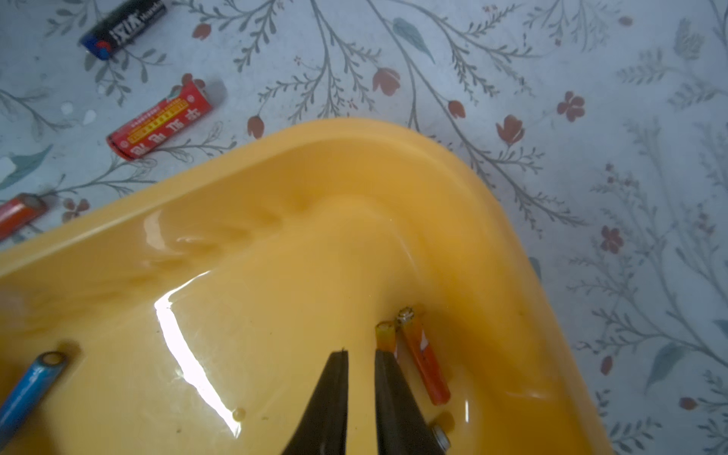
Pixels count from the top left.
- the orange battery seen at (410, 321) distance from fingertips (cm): 4
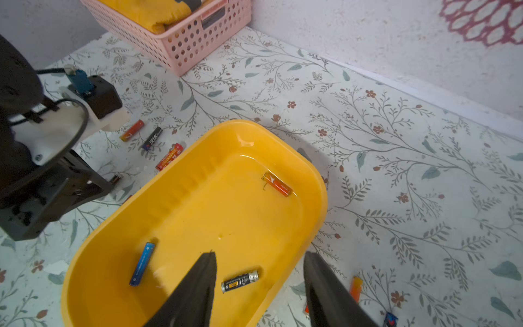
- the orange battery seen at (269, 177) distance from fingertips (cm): 17
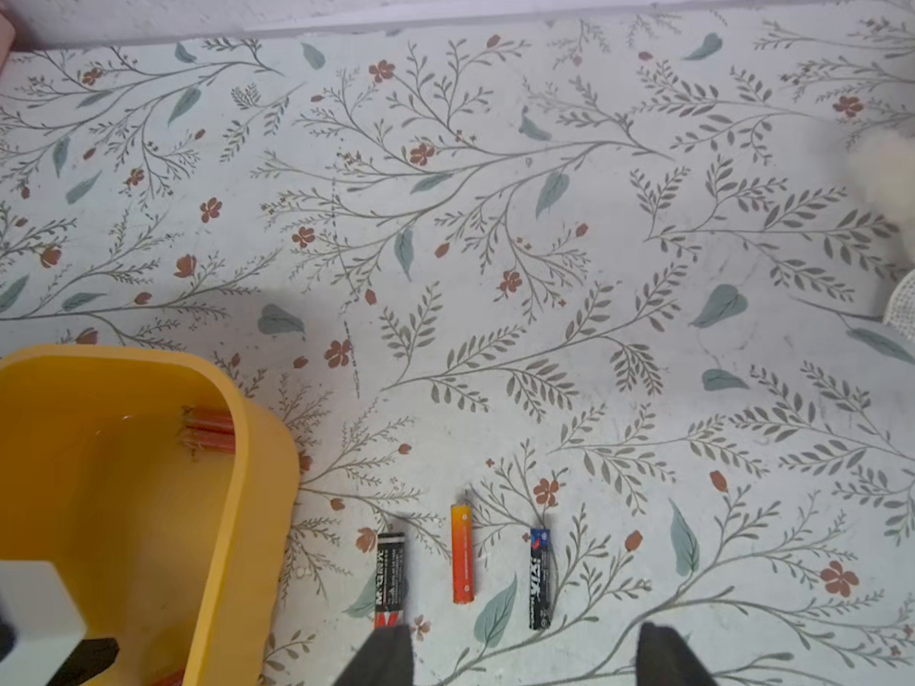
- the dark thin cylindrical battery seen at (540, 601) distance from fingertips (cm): 15
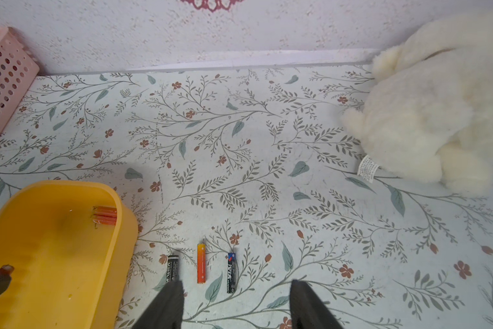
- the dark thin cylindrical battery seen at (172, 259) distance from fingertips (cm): 20
